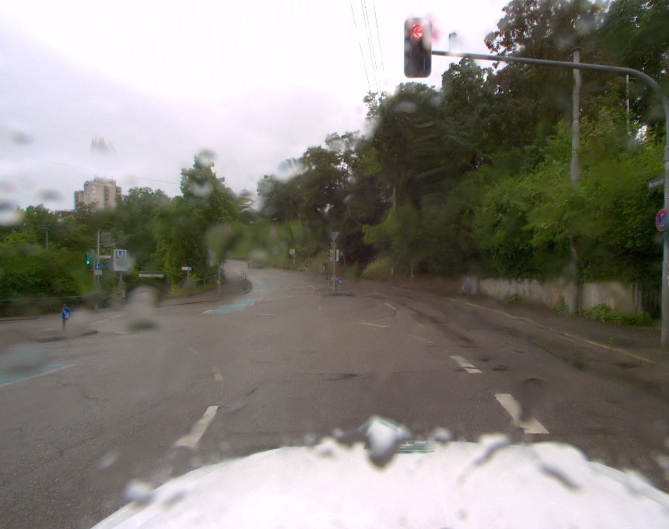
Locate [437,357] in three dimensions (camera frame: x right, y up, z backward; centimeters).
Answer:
(202, -177, -792)

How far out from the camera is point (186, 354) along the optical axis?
942 centimetres

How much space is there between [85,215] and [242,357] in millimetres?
87327

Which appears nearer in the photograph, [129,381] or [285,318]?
[129,381]

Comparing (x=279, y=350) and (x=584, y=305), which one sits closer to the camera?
(x=279, y=350)

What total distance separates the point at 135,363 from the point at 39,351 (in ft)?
14.4

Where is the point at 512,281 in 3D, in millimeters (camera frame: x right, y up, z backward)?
(9238, -880, -20739)

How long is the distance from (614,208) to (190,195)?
117 feet

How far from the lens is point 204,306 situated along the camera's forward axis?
77.9 ft

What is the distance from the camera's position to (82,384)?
7.29 metres

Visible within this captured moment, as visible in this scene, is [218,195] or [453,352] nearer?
[453,352]

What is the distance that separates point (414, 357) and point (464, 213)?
1891cm

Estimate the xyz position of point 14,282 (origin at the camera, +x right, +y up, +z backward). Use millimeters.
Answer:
(-16949, -1016, -25478)

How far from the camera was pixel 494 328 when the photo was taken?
12120 millimetres

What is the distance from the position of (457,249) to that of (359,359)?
747 inches

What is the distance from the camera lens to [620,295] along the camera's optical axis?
1169 cm

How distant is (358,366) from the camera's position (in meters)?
7.36

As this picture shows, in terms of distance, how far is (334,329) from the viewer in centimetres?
1249

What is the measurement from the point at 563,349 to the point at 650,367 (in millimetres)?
1951

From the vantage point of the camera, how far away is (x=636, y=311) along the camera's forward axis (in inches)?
425

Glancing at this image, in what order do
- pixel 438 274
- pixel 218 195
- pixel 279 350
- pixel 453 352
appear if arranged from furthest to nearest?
pixel 218 195 → pixel 438 274 → pixel 279 350 → pixel 453 352

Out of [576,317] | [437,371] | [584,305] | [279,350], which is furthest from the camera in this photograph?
[584,305]

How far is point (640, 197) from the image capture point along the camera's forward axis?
10066 millimetres
